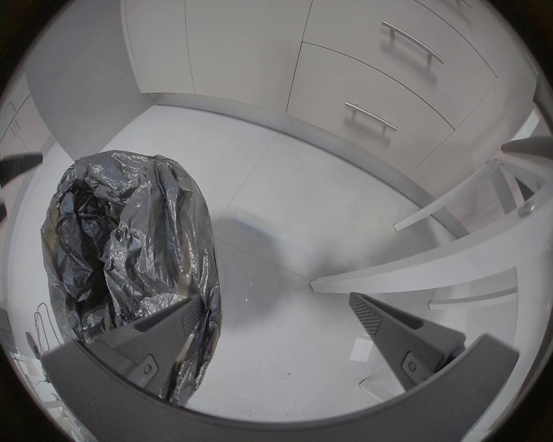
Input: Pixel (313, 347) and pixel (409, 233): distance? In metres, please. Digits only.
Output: 0.500
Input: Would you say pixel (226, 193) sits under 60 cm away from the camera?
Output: Yes.
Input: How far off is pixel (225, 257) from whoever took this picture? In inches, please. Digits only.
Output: 13.1
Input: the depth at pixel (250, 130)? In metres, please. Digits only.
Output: 0.523
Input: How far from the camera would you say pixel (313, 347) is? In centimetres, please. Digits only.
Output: 27.4
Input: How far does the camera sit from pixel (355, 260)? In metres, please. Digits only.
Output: 0.372
